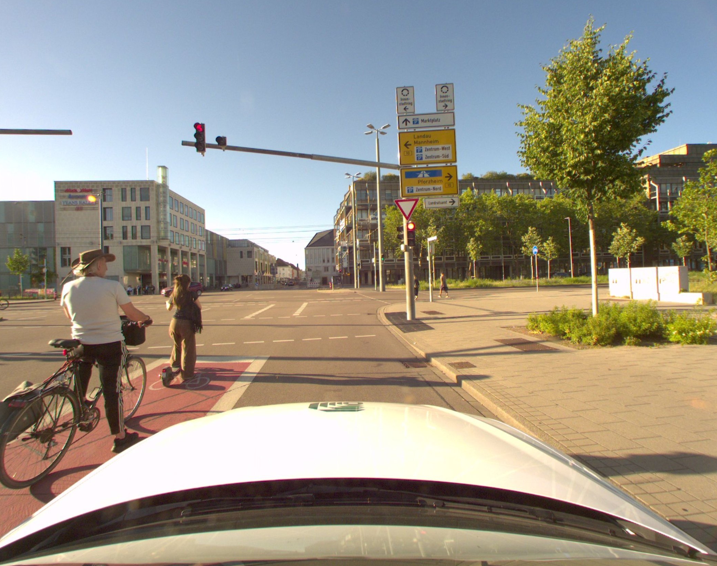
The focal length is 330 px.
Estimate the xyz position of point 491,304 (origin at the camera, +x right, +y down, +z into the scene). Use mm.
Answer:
(5969, 950, 15622)

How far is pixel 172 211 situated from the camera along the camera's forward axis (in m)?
66.1

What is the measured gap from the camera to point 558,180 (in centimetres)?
776

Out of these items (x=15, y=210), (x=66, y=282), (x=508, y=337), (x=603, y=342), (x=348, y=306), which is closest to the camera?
(x=66, y=282)

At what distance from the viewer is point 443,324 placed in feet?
33.0

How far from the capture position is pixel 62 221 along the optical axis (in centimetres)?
5582

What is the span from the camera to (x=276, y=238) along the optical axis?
109 feet

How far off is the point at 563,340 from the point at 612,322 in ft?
3.29

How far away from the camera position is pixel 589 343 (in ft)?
21.9

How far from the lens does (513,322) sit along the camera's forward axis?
974 cm

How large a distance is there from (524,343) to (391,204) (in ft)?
20.8

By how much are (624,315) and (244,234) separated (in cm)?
3439

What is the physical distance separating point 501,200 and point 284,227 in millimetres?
39847

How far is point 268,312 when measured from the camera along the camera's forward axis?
14.6m

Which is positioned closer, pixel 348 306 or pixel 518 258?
pixel 348 306

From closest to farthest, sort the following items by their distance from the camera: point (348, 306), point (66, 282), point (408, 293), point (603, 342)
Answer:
1. point (66, 282)
2. point (603, 342)
3. point (348, 306)
4. point (408, 293)

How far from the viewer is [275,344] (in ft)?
24.4

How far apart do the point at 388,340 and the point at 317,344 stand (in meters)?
1.68

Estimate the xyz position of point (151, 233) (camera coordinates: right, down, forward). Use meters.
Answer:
(-38.34, -9.07, 58.41)

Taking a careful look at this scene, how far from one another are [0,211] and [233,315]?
240ft

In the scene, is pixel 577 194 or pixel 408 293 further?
pixel 408 293

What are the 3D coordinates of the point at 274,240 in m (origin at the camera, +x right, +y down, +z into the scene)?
(-9.37, -4.61, 36.18)

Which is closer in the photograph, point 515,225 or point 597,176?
point 597,176
